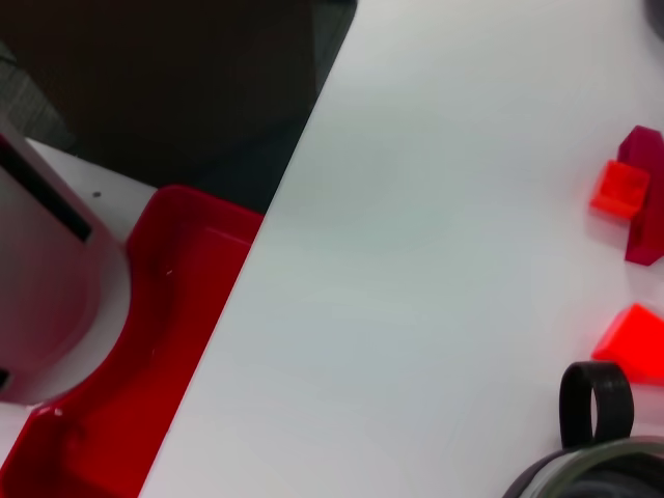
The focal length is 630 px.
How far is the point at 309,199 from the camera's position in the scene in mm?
245

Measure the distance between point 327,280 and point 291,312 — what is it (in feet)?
0.059

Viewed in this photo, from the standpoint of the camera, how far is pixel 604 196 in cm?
23.0

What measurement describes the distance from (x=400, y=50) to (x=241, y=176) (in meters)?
0.420

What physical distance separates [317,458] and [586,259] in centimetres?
12.1

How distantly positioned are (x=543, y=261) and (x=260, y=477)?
12.7 centimetres

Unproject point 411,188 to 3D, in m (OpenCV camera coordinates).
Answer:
(0.028, -0.025, 0.246)

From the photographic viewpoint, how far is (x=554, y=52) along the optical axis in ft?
0.867

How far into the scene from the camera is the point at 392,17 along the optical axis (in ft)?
0.897

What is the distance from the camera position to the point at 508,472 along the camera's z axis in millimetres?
209

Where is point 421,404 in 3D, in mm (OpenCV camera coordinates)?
(29, 53, 218)

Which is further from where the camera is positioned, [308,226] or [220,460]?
[308,226]

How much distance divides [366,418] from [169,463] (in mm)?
68

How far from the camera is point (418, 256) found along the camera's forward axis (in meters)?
0.236

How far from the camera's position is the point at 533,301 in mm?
229

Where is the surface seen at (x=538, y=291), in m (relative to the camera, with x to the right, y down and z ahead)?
(0.073, 0.014, 0.230)

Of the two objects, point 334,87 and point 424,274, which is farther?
point 334,87

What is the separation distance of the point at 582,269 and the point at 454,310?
0.163ft

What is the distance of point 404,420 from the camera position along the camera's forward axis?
21.6 centimetres

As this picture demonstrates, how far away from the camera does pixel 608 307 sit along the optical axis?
0.227m
